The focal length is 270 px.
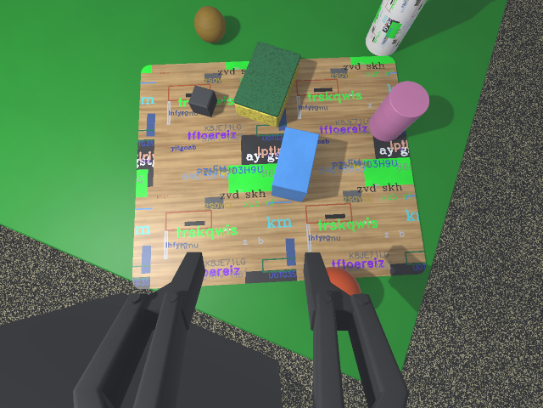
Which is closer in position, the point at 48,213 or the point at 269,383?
the point at 48,213

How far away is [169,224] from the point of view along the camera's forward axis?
13.26 inches

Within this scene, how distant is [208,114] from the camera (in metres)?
0.356

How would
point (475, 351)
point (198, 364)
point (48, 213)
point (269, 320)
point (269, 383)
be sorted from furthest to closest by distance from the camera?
point (475, 351) → point (269, 383) → point (198, 364) → point (48, 213) → point (269, 320)

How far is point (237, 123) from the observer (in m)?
0.363

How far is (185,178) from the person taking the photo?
0.348 m

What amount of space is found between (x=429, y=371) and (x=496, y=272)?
542 mm

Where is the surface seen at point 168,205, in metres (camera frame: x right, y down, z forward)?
(-0.133, 0.002, 0.341)

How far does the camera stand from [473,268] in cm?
121.4

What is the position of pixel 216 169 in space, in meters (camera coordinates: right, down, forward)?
(-0.072, -0.045, 0.351)

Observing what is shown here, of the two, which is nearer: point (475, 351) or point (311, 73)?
point (311, 73)

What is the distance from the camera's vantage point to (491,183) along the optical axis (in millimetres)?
1289

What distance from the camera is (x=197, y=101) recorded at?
34.0cm

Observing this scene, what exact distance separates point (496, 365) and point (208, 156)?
1.515 metres

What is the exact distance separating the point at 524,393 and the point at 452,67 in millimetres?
1480

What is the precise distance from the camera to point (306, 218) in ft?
1.115

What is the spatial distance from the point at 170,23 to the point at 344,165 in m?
0.332
